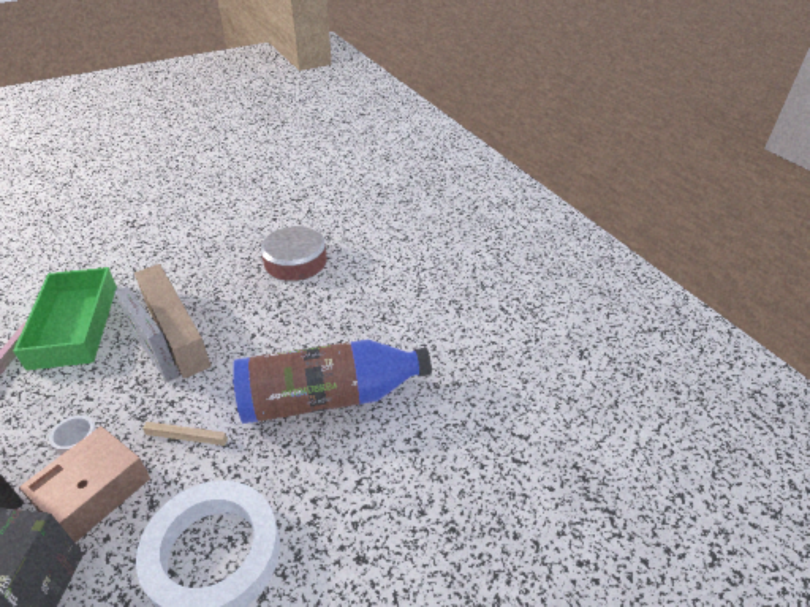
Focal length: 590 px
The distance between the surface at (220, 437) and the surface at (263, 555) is 14.1cm.
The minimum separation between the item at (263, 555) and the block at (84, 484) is 4.9cm.
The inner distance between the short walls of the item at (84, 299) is 13.0cm.
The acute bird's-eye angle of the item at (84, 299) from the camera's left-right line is 80°.
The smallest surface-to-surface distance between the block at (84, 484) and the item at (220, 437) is 2.8cm.
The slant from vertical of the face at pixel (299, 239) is 90°.
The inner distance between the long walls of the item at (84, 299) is 6.7cm.
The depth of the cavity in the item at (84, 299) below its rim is 2.9cm.
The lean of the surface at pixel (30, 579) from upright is 0°.
